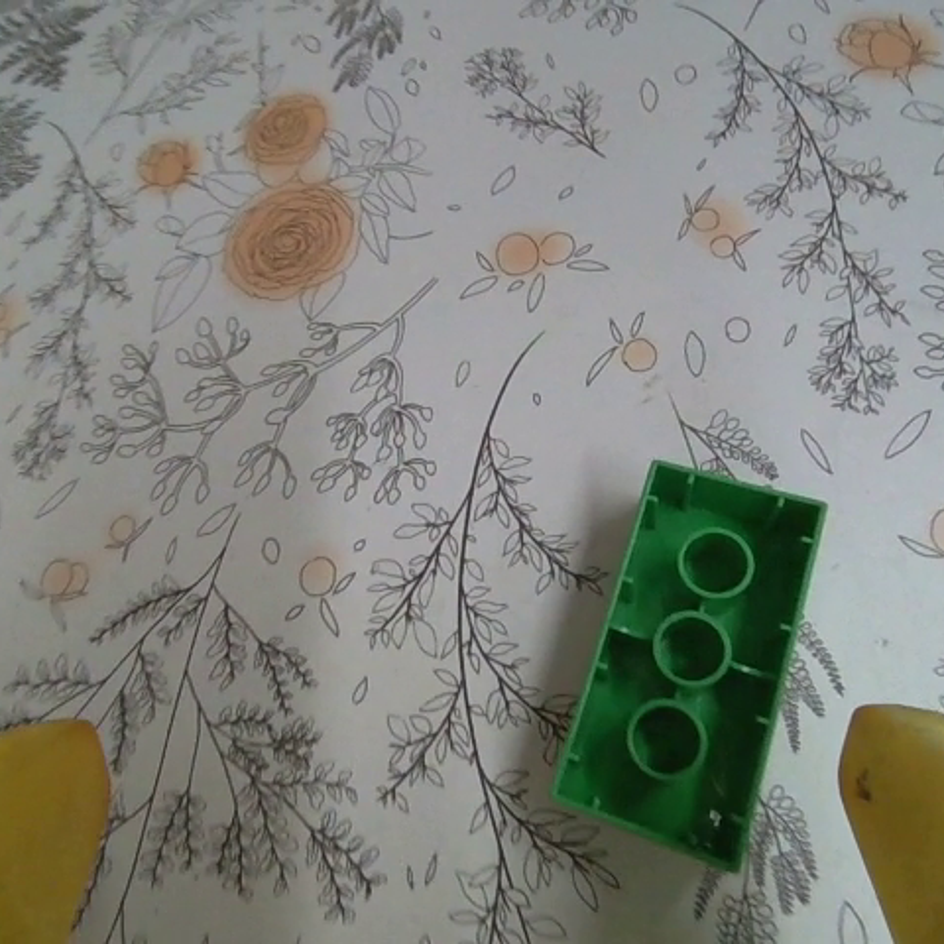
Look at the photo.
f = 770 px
1. One statement says the floral cloth located at (274, 335) is right of the image centre; another says it is left. Which should be accepted, the first or the second?
the second
2. If you counted objects on each side of the photo's vertical midline, which side's count, right or left, would include the green lego located at (667, 748)?
right
